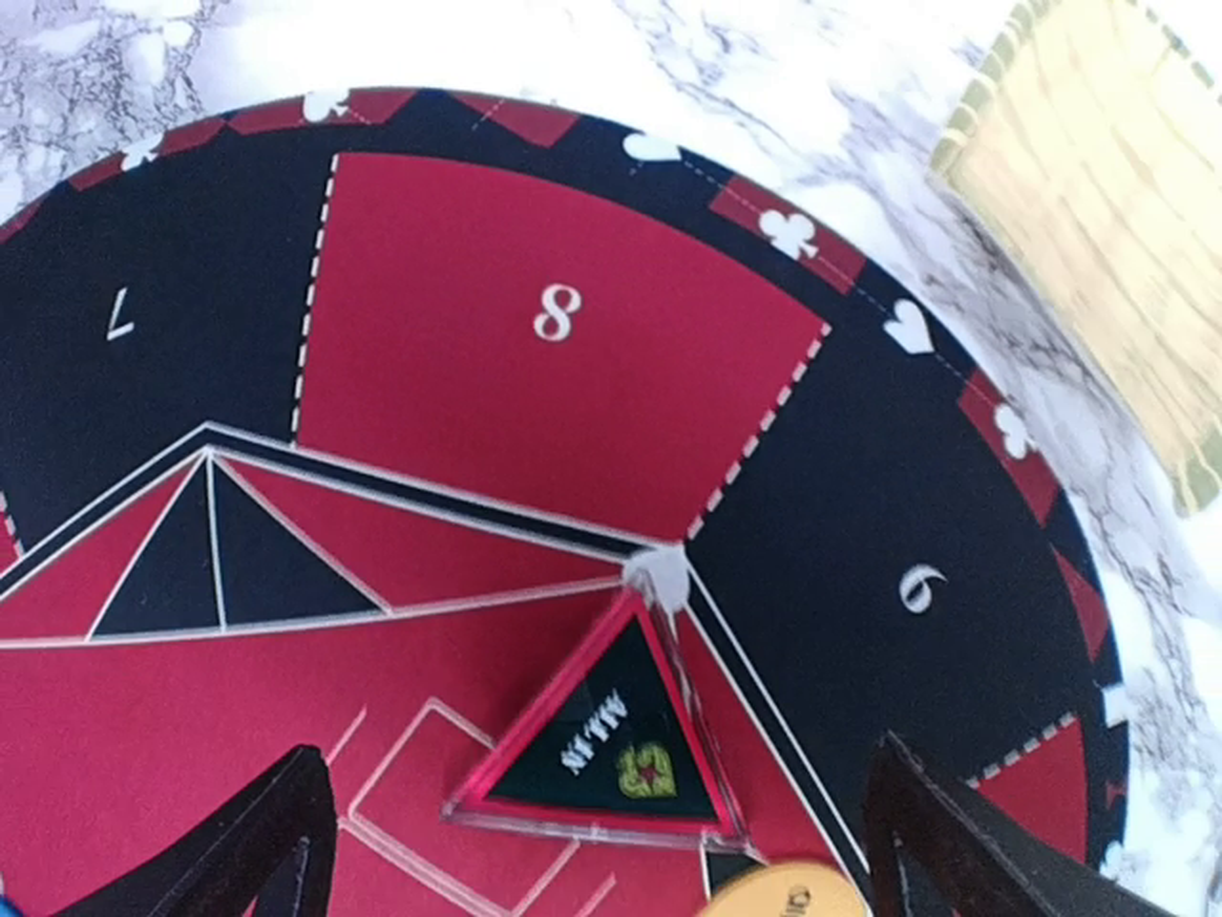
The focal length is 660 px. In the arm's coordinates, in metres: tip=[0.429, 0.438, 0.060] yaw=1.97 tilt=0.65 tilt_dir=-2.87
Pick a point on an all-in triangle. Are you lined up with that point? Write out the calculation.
All-in triangle: at (608, 759)
Where the gripper would land if it went straight down: (583, 732)
Gap right in the image ≈ 0.006 m
Gap up in the image ≈ -0.007 m
Image right, in the arm's axes = (cos(yaw), sin(yaw)) = (cos(1.97), sin(1.97)) = (-0.389, 0.921)
Image up, in the arm's axes = (-sin(yaw), cos(yaw)) = (-0.921, -0.389)
Move = gap right · image right + gap up · image up = 0.006 · (-0.389, 0.921) + (-0.007) · (-0.921, -0.389) = (0.004, 0.008) m
Goal = tip + move = (0.429, 0.438) + (0.004, 0.008) = (0.433, 0.446) m
Length of the move = √(0.004² + 0.008²) = 0.009 m
Lined up (within 0.02 m)? 0.009 < 0.02, so yes
